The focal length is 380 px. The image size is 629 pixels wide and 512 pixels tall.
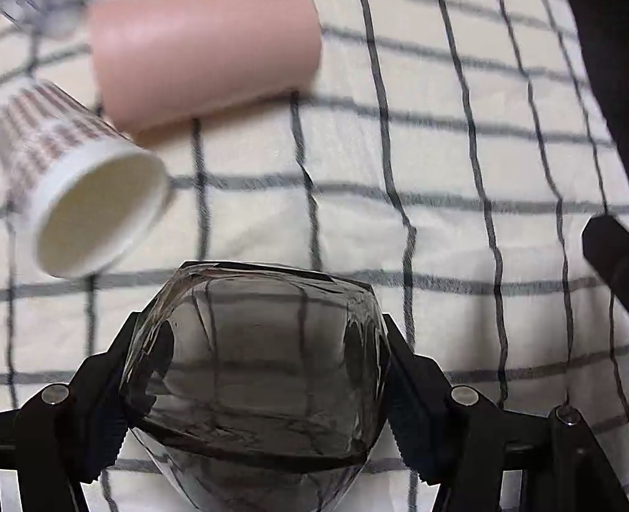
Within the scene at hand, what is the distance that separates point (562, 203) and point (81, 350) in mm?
311

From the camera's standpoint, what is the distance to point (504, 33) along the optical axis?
0.756 ft

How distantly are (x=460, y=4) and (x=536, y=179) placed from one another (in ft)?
0.462

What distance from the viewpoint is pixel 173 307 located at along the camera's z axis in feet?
0.313

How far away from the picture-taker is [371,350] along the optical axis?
99mm

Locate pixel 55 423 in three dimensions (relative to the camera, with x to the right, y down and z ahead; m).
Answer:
(-0.052, 0.037, 0.060)

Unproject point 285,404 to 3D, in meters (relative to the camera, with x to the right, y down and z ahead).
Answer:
(-0.006, 0.034, 0.084)

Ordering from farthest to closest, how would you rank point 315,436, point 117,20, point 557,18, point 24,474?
point 557,18
point 117,20
point 315,436
point 24,474

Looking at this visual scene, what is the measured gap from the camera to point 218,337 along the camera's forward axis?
91mm

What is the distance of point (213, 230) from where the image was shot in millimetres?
191

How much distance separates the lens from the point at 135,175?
15.0 cm

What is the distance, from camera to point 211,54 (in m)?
0.145

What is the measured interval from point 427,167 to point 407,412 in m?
0.158

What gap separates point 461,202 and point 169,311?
0.176 meters

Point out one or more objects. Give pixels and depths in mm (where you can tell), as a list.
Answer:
- checked cloth (451,112): 216 mm
- dark smoked-glass cup (258,398)
- patterned paper cup (78,180): 119 mm
- pink cup (205,53): 143 mm

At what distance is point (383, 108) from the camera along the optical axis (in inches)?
8.31

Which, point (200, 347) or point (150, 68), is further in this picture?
point (150, 68)

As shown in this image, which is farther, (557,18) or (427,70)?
(557,18)
